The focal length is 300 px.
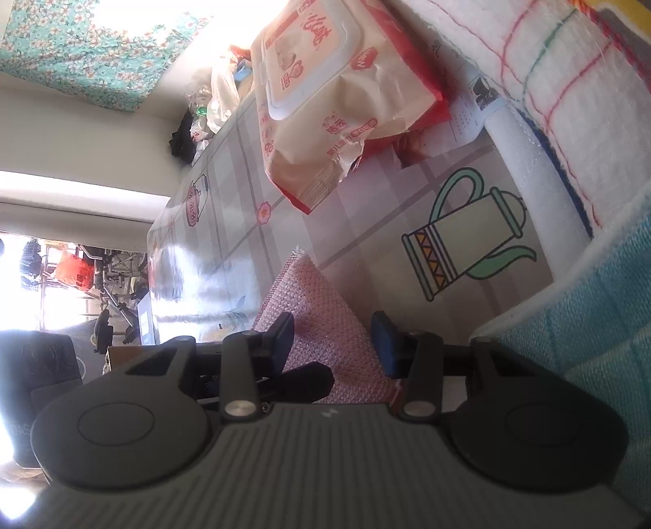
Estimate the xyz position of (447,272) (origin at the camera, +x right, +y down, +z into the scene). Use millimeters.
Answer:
(58, 12, 144)

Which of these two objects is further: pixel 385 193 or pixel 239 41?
pixel 239 41

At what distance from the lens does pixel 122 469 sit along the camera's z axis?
0.106 ft

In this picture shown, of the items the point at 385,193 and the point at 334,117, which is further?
the point at 385,193

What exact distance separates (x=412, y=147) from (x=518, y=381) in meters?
0.14

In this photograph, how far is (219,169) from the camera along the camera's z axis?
336 millimetres

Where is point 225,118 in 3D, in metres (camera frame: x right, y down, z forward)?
(-0.497, -0.620, 1.289)

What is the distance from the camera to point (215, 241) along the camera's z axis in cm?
32.9

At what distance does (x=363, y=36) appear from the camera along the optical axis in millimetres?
123

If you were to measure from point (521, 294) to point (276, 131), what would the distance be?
0.15 meters

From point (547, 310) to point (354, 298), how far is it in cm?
12.0

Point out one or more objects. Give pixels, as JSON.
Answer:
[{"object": "teal woven cloth", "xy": [590, 346]}]

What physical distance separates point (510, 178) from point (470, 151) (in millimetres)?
26

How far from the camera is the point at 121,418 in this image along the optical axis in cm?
4.5

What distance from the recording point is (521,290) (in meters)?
0.12

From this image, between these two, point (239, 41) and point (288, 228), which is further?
point (239, 41)

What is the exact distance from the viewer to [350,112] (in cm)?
13.9

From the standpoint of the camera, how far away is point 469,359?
8.2cm
